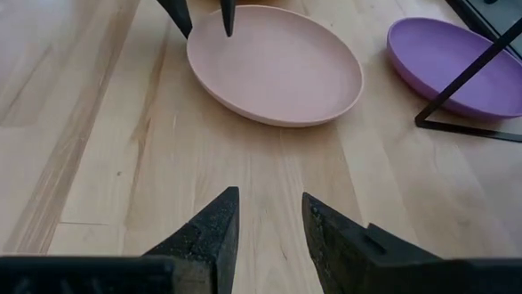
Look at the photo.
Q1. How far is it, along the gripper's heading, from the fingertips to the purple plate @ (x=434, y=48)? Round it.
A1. About 0.35m, forward only.

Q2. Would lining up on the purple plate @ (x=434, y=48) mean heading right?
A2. Yep.

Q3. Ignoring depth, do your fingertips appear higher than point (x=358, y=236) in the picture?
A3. Yep.

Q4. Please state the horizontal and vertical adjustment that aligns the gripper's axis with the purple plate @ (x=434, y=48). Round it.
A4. Move 0.27m right and 0.05m up.

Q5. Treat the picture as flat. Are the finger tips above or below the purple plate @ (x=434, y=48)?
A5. The finger tips appear below the purple plate @ (x=434, y=48) in the picture.

